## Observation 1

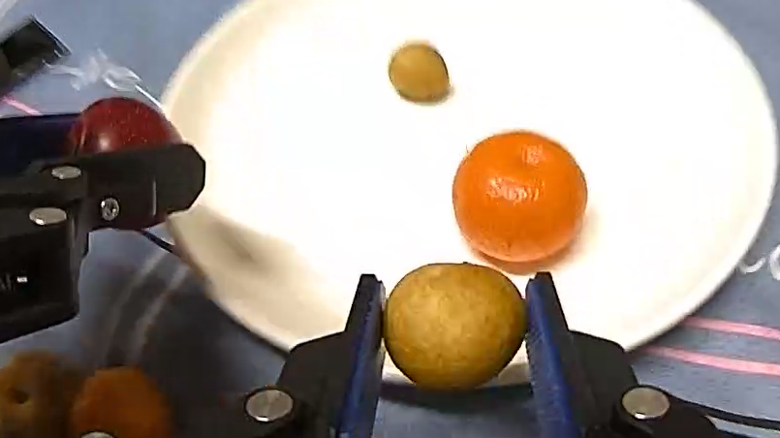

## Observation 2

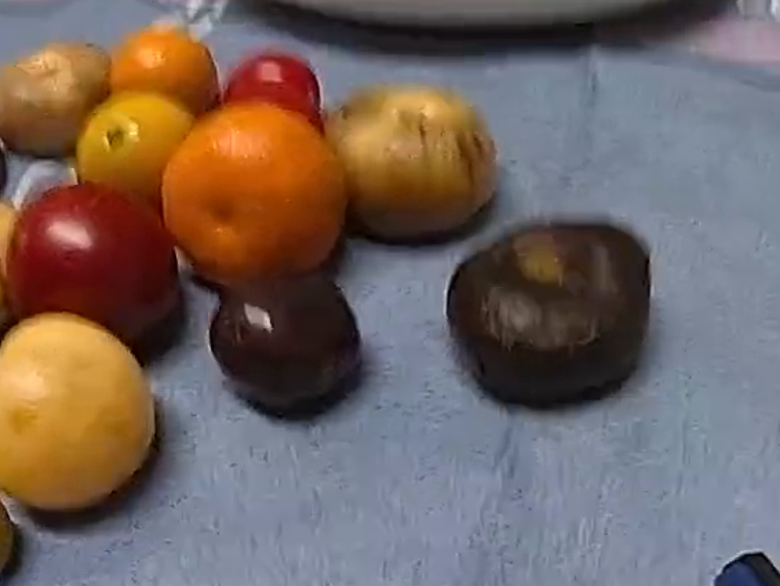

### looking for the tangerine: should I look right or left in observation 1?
right

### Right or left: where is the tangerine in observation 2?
left

